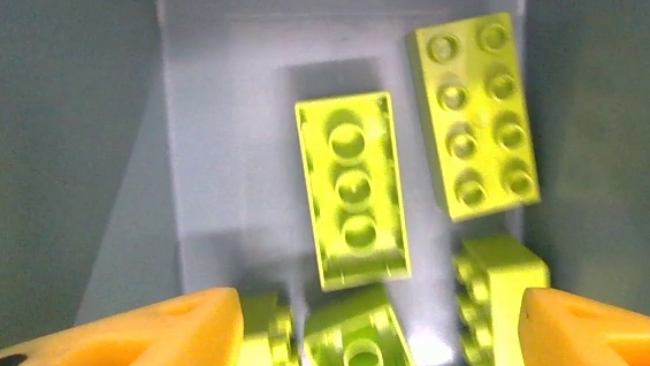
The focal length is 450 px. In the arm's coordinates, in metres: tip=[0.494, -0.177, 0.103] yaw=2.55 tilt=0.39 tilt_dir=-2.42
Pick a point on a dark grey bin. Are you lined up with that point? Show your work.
Dark grey bin: at (207, 39)
Where the gripper would land: (360, 231)
Error right in the picture ≈ -0.052 m
Error up in the picture ≈ 0.066 m
Picture right, in the arm's axes = (cos(yaw), sin(yaw)) = (cos(2.55), sin(2.55)) = (-0.830, 0.558)
Picture up, in the arm's axes = (-sin(yaw), cos(yaw)) = (-0.558, -0.830)
Move = error right × picture right + error up × picture up = -0.052 × (-0.830, 0.558) + 0.066 × (-0.558, -0.830) = (0.006, -0.084) m
Target = tip + move = (0.494, -0.177) + (0.006, -0.084) = (0.500, -0.261) m
Length of the move = √(0.006² + (-0.084)²) = 0.084 m
Lined up (within 0.02 m)? 0.084 ≥ 0.02, so no
